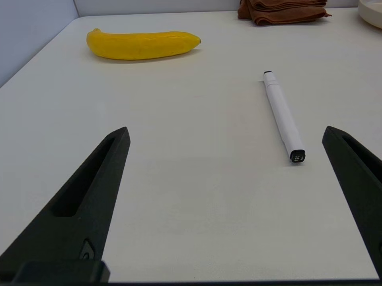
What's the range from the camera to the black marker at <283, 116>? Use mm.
around 264 mm
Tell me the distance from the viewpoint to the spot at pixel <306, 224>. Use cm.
around 17.9 cm
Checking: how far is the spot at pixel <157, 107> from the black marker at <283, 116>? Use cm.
around 14.4 cm
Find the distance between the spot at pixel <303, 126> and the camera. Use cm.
around 26.2 cm
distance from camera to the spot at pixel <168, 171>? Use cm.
around 23.1 cm
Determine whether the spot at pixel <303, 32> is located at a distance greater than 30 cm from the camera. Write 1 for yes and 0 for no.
1
